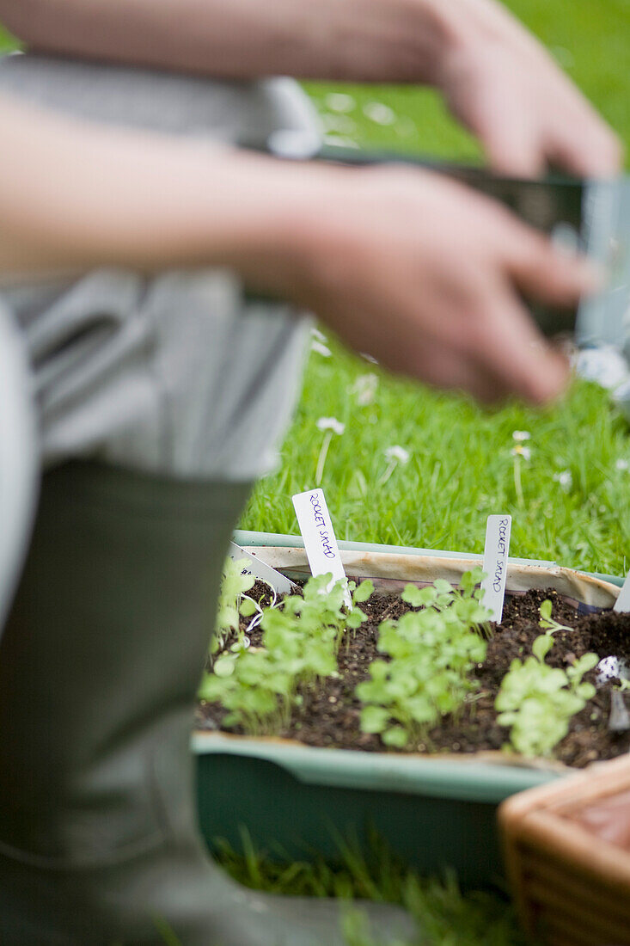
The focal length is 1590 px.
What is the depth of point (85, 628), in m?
1.047
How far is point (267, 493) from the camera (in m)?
1.774
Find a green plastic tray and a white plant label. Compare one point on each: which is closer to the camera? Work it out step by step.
Green plastic tray: at (356, 790), depth ≈ 121.9 cm
White plant label: at (319, 536), depth ≈ 145.8 cm
Comparison: 121.9 < 145.8
Closer to the camera: green plastic tray
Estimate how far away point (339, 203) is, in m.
0.888
